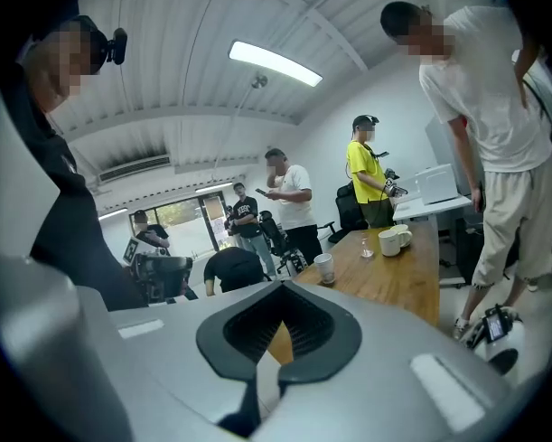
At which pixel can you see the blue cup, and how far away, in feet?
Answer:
I don't see the blue cup anywhere in the frame.
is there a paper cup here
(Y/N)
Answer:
Y
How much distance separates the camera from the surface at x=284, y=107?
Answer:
6.9 feet from the camera.
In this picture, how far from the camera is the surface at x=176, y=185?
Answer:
I'd estimate 12.6 feet.
